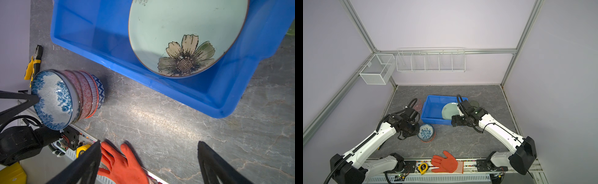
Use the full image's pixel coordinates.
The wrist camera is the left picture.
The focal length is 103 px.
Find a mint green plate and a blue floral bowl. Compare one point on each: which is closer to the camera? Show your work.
Mint green plate: pixel (175, 31), depth ≈ 19.8 cm
Blue floral bowl: pixel (54, 97), depth ≈ 24.9 cm
Depths: 19.8 < 24.9
Answer: mint green plate
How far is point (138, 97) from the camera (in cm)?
27.4
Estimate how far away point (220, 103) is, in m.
0.13
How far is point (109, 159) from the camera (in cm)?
30.3
